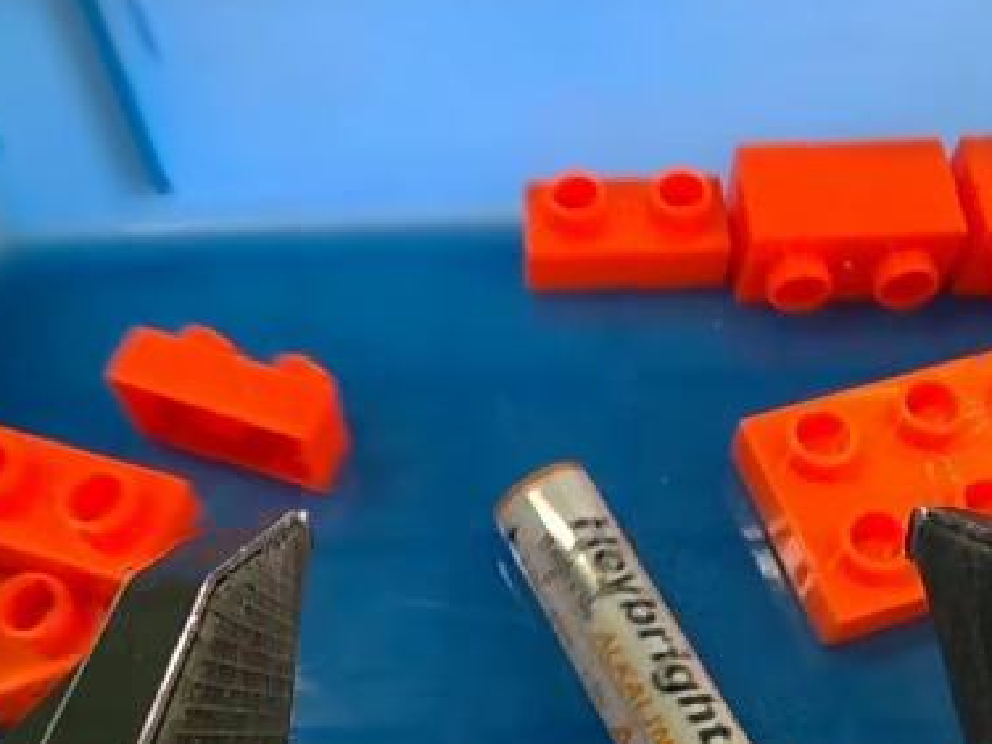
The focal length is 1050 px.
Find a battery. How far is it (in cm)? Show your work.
Pixel: (634, 687)
Edge pixels: (581, 677), (676, 620)
Span in pixels = sqrt((676 - 581)^2 + (677 - 620)^2) = 111 px
Real span: about 1.4 cm
Distance from the camera = focal length * real span / span in pixels = 1050 * 1.4 / 111 = 13.2 cm
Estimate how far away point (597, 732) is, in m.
0.136
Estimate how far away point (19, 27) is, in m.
0.146
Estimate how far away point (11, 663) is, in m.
0.132
